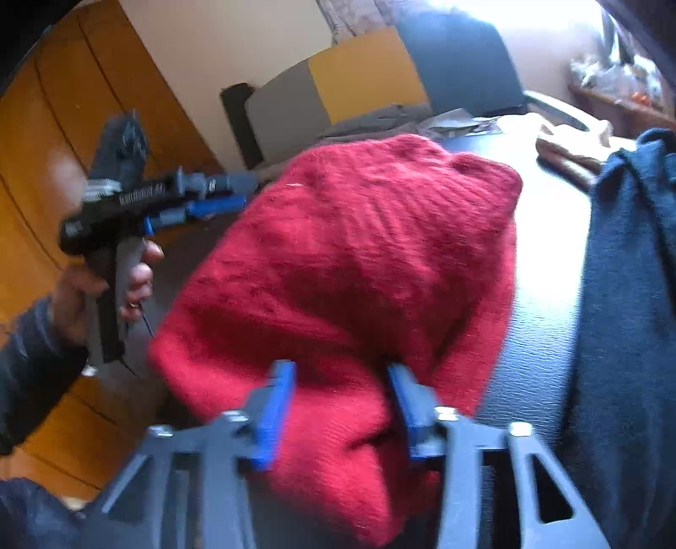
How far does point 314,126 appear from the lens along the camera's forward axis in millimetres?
867

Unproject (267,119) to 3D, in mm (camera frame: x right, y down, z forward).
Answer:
(-295, -751, 907)

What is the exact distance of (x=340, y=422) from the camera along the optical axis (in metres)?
0.094

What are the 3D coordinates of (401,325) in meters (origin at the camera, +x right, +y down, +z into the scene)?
(0.029, 0.014, 0.115)

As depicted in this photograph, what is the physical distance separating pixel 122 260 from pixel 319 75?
0.982m

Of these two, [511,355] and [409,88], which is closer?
[511,355]

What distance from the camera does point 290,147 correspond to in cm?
95.4

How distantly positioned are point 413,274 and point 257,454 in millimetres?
95

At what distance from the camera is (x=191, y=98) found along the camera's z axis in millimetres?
993

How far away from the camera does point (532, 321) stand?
12.5 centimetres

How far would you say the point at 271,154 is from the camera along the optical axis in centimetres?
100.4

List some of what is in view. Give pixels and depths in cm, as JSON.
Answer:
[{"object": "red sweater", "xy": [351, 262], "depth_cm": 12.1}]

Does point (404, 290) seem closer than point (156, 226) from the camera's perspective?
Yes

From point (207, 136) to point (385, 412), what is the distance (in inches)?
66.38

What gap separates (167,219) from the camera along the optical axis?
0.215m

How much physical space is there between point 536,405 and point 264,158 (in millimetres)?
1224

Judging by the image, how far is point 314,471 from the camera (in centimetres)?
7.9
